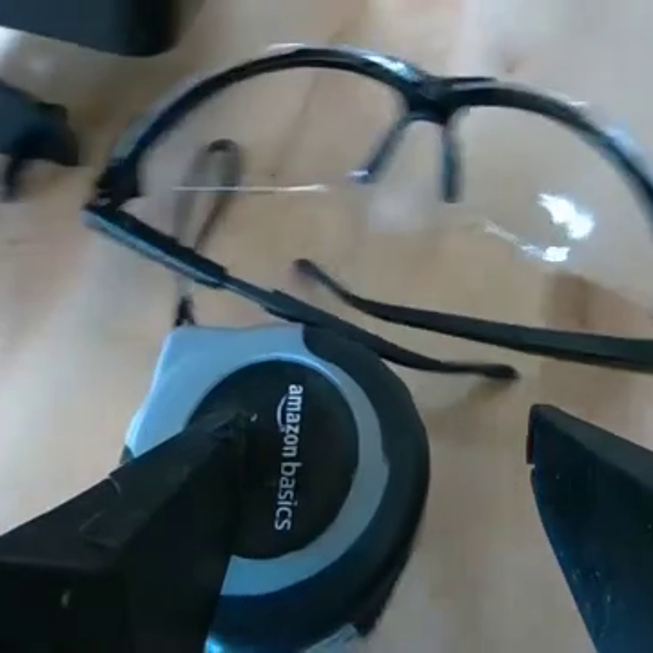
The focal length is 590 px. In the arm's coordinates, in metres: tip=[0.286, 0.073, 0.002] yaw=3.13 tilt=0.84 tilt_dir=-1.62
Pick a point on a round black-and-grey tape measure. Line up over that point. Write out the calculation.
Round black-and-grey tape measure: at (287, 490)
Spot straight below the gripper: (397, 434)
Error right in the image ≈ -0.019 m
Error up in the image ≈ -0.013 m
Image right, in the arm's axes = (cos(yaw), sin(yaw)) = (cos(3.13), sin(3.13)) = (-1.000, 0.012)
Image up, in the arm's axes = (-sin(yaw), cos(yaw)) = (-0.012, -1.000)
Move = error right × image right + error up × image up = -0.019 × (-1.000, 0.012) + (-0.013) × (-0.012, -1.000) = (0.019, 0.013) m
Target = tip + move = (0.286, 0.073) + (0.019, 0.013) = (0.305, 0.086) m
Distance to move = √(0.019² + 0.013²) = 0.023 m
Lined up before the move (within 0.02 m)? 0.023 ≥ 0.02, so no
